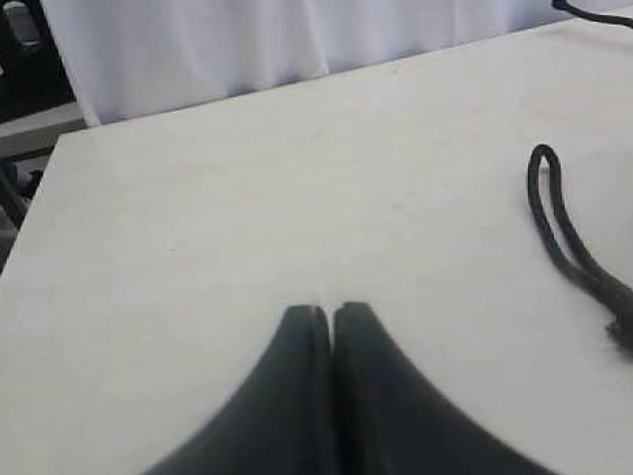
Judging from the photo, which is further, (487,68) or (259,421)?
(487,68)

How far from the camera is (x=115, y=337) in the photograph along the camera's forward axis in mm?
417

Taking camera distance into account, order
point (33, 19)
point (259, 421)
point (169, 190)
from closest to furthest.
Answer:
point (259, 421) < point (169, 190) < point (33, 19)

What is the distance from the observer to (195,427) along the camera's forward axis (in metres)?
0.349

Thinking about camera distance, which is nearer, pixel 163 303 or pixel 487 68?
pixel 163 303

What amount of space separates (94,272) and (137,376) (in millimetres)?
117

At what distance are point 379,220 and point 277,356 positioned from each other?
0.366 metres

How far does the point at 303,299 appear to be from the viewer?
1.344 feet

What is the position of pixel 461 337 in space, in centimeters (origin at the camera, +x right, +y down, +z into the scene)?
(7.7, 5.3, 35.7)

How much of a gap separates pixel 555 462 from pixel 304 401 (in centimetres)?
24.7

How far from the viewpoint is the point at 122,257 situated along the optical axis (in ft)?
1.589

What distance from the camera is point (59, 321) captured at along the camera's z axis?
1.445 feet

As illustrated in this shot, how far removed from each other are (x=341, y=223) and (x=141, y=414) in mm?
180

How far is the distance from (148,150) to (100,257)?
15.0cm

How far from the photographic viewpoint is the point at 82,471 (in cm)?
34.2

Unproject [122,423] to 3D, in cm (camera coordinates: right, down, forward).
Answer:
(-10.2, 9.7, 36.1)

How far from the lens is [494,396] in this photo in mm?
325

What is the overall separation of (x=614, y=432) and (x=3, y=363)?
342mm

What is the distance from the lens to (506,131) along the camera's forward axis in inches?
20.26

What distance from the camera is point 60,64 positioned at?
29.95 inches

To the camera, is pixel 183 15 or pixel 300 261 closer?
pixel 300 261

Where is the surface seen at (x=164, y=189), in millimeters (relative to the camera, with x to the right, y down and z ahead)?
(-124, -40, 547)

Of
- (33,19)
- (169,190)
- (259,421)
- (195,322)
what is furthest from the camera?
(33,19)
